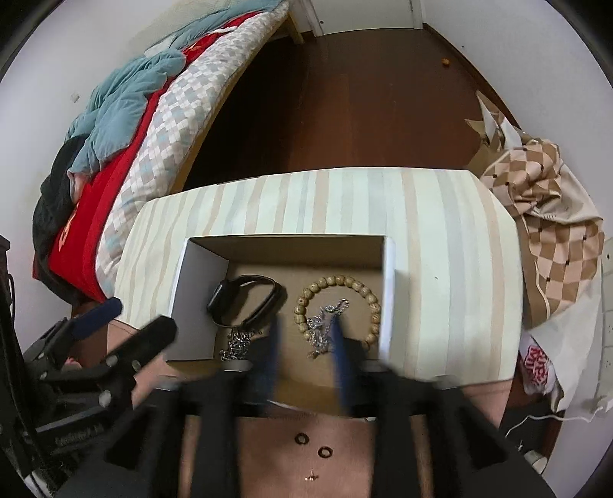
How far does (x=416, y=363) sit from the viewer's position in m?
0.170

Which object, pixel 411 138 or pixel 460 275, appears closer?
pixel 460 275

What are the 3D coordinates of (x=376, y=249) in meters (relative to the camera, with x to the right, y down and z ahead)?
(0.051, -0.008, 0.164)

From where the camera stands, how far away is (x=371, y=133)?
0.792 m

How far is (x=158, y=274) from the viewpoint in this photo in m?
0.293

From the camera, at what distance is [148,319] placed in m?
0.276

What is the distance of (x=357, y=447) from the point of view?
15.9 centimetres

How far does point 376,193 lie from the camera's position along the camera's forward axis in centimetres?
22.7

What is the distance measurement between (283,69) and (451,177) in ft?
5.055

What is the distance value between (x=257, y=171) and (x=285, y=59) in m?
1.124

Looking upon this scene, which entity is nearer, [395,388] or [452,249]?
[395,388]

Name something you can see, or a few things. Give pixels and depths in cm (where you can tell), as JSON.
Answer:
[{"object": "open cardboard box", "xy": [287, 241], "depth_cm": 17.6}, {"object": "black watch band", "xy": [247, 298]}, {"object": "wooden bead bracelet", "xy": [337, 302]}, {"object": "bead ring", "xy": [326, 325]}]

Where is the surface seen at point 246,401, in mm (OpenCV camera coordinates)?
(-20, 49, 69)

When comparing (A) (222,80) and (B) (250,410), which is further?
(A) (222,80)

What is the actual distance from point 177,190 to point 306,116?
72.2cm

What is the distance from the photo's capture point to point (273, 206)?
26.1 centimetres

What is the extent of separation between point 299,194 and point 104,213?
0.416 metres

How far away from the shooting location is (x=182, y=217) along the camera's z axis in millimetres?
310
